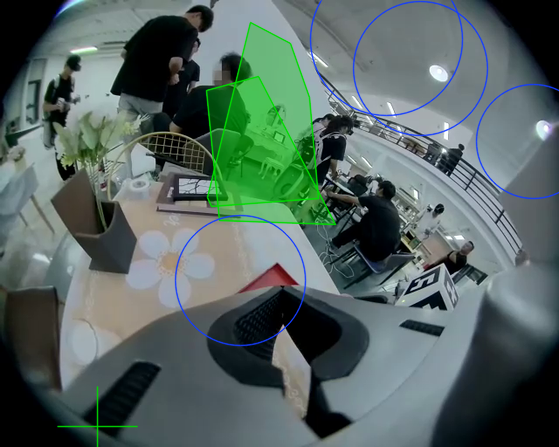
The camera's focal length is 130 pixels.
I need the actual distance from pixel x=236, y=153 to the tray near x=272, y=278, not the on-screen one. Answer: 191.5 centimeters
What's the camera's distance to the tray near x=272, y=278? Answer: 29.0 centimeters
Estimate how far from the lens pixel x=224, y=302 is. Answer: 7.1 centimeters
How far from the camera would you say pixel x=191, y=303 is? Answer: 18.0 centimeters
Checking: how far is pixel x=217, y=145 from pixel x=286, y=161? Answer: 255.3 centimeters
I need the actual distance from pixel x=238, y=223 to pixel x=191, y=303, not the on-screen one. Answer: 24.4 centimeters
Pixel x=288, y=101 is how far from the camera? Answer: 226.3 centimeters
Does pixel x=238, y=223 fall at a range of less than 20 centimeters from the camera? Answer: no
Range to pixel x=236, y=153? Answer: 170.7 centimeters
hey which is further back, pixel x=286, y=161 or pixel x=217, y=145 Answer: pixel x=286, y=161
